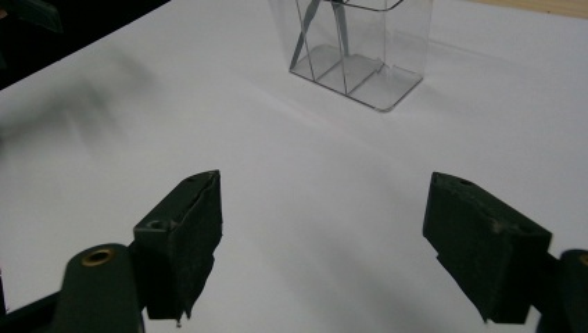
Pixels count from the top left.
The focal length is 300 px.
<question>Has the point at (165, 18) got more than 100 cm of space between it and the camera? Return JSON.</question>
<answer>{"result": false}</answer>
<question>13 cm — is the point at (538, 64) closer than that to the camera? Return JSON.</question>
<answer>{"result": false}</answer>
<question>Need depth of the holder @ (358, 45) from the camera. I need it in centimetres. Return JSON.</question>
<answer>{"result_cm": 21.9}</answer>
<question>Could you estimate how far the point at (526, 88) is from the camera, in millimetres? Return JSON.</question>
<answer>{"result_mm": 231}</answer>
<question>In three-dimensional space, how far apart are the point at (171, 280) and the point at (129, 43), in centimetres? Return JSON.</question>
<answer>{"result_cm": 50.6}</answer>
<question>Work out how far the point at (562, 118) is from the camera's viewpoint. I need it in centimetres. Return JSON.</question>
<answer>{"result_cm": 20.7}</answer>
